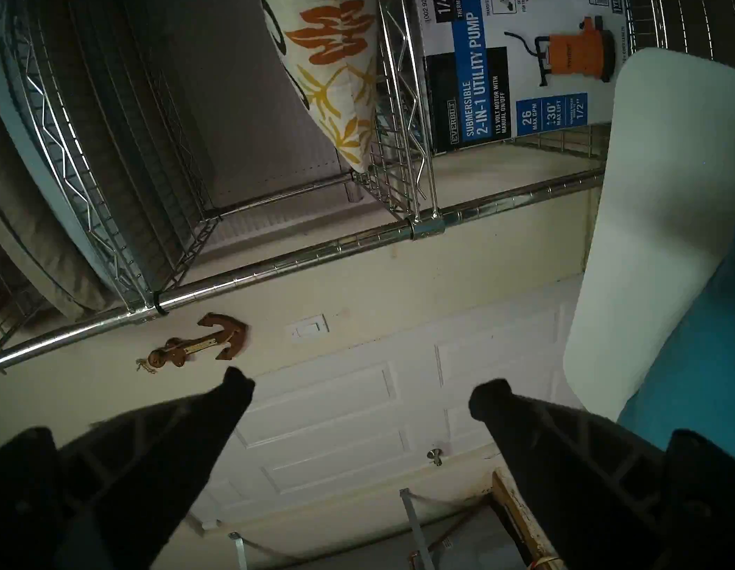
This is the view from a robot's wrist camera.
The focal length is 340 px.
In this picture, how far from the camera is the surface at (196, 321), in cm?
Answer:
About 93.5 centimeters
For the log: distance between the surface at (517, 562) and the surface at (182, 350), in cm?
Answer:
About 153.0 centimeters
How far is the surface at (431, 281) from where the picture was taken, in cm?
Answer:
About 104.9 centimeters
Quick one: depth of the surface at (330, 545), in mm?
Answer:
About 1606 millimeters
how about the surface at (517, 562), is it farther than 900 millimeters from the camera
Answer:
Yes
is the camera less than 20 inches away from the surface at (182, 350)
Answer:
No
